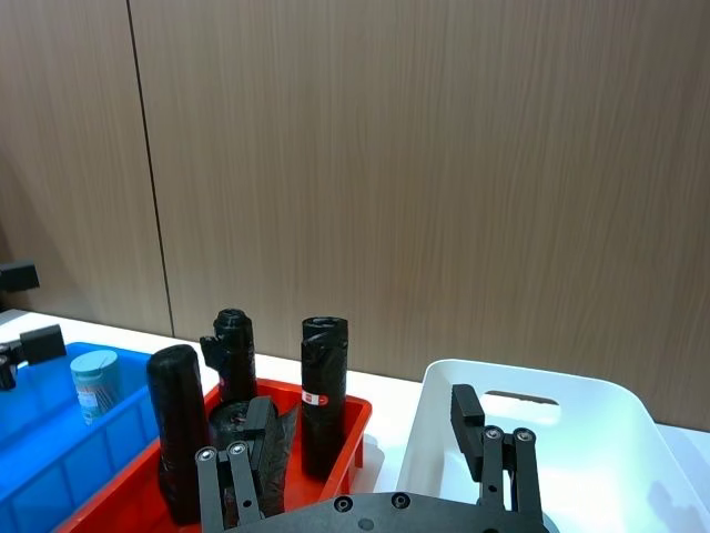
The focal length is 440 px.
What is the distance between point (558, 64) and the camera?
45.4 cm

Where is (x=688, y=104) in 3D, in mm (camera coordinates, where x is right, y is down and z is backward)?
(331, -160, -428)

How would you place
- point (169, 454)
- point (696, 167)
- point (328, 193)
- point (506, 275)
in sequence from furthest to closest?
1. point (328, 193)
2. point (506, 275)
3. point (696, 167)
4. point (169, 454)

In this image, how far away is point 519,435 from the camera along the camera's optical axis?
13.6 cm

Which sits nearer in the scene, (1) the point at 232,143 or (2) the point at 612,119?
(2) the point at 612,119

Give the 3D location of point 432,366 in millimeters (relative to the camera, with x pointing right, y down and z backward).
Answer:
(81, 102, -445)

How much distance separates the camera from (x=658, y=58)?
0.424 m

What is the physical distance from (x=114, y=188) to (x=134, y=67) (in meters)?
0.189

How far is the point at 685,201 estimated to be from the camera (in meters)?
0.455

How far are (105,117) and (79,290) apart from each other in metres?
0.320

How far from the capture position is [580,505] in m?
0.409

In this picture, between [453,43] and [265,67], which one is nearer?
[453,43]

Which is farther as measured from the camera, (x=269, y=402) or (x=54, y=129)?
(x=54, y=129)

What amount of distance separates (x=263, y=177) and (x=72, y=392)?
38.1 centimetres

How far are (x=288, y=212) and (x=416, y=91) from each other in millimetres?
232

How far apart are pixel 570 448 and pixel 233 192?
0.524 meters

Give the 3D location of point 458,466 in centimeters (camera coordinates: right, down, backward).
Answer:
(11.3, 21.3, -46.3)

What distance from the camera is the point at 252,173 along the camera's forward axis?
61.2cm

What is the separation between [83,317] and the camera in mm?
797

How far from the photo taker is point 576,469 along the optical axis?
1.425 feet

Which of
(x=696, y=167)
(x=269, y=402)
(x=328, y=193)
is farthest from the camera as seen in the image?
(x=328, y=193)

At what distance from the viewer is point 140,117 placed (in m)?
0.639

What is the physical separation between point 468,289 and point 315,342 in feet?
0.801
